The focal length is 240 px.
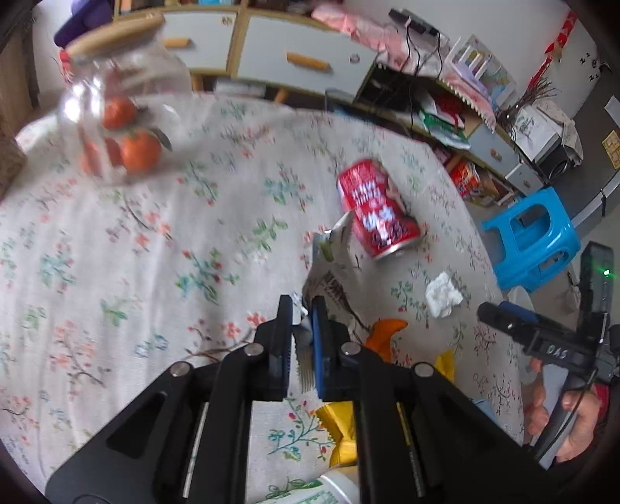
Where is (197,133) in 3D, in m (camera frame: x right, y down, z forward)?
(-0.105, -0.112, 0.208)

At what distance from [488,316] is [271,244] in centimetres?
19.4

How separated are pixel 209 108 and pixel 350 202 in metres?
0.20

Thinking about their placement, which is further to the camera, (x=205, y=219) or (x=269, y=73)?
(x=269, y=73)

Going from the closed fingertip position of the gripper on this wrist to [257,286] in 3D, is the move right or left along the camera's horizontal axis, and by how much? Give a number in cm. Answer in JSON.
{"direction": "left", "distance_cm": 3.0}

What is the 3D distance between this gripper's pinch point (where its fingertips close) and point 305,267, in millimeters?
52

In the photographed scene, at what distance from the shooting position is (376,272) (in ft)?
0.65

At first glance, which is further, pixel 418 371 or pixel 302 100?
pixel 302 100

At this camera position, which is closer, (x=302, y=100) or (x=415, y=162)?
(x=415, y=162)

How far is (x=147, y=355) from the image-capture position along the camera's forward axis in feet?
0.36

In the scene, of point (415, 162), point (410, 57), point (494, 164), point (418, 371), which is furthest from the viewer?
point (494, 164)

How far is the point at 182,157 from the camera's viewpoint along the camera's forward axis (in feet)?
0.62

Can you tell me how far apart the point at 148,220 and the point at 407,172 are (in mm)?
306

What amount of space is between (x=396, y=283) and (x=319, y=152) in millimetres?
161

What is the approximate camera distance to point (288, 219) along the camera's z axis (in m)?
0.20

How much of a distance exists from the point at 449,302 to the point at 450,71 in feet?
2.91

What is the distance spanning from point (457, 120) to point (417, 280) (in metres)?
0.93

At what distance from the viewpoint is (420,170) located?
0.31 meters

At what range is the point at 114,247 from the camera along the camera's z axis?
13.4 cm

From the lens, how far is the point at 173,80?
0.14m

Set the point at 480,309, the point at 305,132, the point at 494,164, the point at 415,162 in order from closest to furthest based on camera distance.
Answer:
the point at 480,309 < the point at 305,132 < the point at 415,162 < the point at 494,164

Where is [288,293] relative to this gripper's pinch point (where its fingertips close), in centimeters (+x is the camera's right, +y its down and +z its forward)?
(-0.9, 0.0, 3.5)

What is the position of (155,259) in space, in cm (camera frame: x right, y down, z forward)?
(-10.0, 1.0, 14.2)

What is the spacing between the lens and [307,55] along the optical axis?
0.50 m

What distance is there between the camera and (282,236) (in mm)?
186

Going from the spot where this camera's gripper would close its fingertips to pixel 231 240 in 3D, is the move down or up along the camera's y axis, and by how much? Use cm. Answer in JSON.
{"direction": "up", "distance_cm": 3.8}

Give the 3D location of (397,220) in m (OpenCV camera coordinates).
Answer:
(0.074, -0.018, 0.173)
